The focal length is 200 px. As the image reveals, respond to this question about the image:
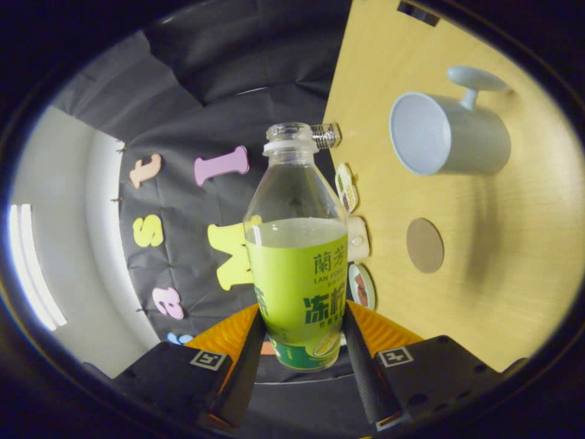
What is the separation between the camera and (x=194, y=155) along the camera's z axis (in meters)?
0.855

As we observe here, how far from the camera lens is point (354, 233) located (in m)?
0.474

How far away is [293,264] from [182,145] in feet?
3.568

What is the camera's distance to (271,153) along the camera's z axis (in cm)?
10.8

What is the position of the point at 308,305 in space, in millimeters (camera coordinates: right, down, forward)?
(8, 54, 98)

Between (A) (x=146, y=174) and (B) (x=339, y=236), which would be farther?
(A) (x=146, y=174)

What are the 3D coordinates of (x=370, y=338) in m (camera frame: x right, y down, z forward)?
(0.041, 0.075, 0.082)

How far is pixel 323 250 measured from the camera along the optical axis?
96 mm

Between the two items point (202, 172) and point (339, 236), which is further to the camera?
point (202, 172)

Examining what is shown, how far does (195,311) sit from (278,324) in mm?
1027

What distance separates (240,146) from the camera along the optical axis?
82.8 centimetres

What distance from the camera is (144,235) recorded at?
0.882 metres

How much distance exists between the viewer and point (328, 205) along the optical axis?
0.332 ft

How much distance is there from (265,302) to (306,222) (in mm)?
60

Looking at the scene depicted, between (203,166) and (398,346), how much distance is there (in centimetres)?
98.7

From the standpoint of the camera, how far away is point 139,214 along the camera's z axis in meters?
0.895
